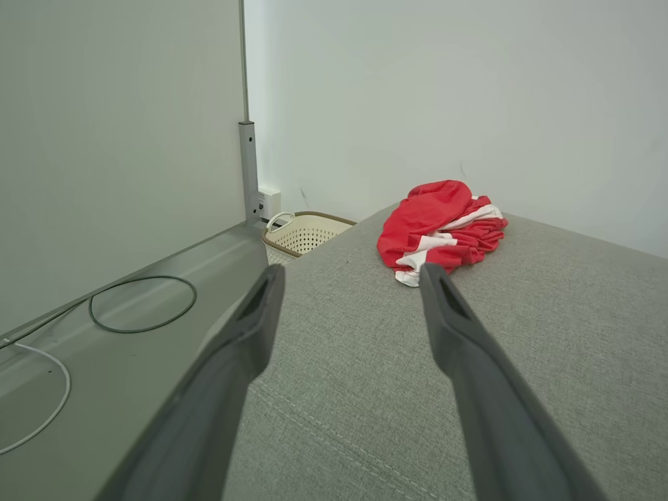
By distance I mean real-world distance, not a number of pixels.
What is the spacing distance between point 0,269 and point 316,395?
0.629 metres

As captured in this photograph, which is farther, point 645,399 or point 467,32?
point 467,32

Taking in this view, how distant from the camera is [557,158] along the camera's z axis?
0.600 m

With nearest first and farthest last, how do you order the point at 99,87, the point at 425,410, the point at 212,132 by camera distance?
1. the point at 425,410
2. the point at 99,87
3. the point at 212,132

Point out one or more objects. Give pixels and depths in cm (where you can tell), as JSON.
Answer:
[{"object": "white cable", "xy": [68, 383]}, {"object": "garment", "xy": [442, 227], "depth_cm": 38.2}]

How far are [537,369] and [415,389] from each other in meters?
0.094

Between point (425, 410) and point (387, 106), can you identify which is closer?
point (425, 410)

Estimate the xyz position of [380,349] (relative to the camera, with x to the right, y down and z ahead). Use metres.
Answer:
(0.036, 0.079, 0.273)

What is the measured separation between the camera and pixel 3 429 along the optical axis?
521 mm

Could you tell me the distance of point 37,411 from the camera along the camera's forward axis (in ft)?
1.815

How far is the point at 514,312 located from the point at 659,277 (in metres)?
0.200

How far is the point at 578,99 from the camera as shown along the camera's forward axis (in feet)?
1.809

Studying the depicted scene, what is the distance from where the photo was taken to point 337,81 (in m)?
0.801

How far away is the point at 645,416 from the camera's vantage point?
0.699 feet

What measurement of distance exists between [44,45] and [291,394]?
0.659 meters

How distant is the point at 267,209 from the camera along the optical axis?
1.014m

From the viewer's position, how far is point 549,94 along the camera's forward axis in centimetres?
57.3

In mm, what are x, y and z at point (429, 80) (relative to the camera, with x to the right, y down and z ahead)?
(196, -351, 680)
